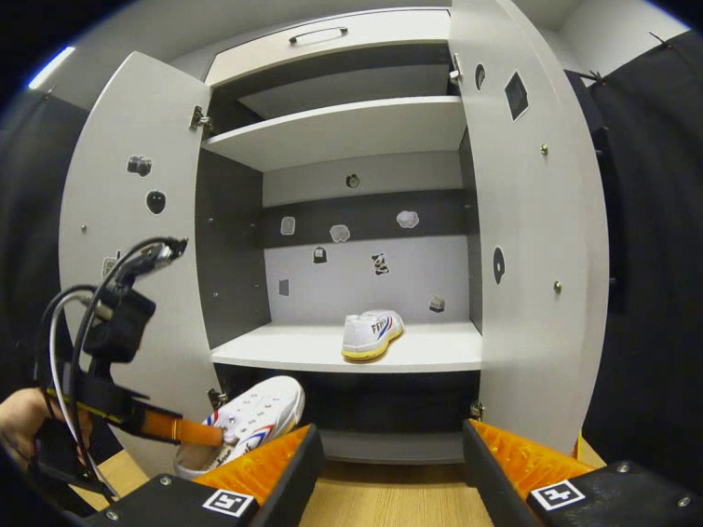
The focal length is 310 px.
From this vantage point, how far off is the placed shoe at pixel (371, 331)? Looks like 439 mm.
Is the shelf at pixel (310, 350) more in the foreground than the surface at (422, 157)? Write 1 for yes and 0 for no. 1
For the log: distance between the placed shoe at pixel (371, 331) and the shelf at pixel (310, 350)? Looks like 134 mm.
Out of the surface at (353, 506) and the surface at (488, 128), which is closer in? I'd say the surface at (488, 128).
